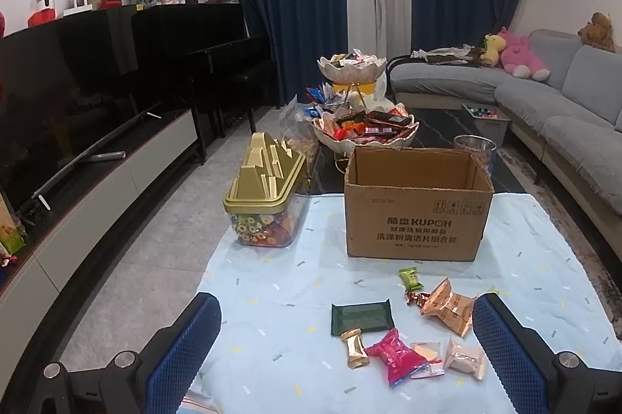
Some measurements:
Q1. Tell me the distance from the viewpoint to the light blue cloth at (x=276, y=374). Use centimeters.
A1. 35.8 cm from the camera.

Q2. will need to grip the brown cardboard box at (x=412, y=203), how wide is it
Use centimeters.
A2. Maybe 22.6 cm.

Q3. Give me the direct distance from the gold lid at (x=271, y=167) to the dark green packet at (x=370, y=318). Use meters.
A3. Straight line: 0.315 m.

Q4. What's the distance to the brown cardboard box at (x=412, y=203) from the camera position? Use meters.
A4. Depth: 0.455 m.

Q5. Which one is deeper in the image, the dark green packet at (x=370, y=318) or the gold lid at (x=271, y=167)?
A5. The gold lid sits farther back.

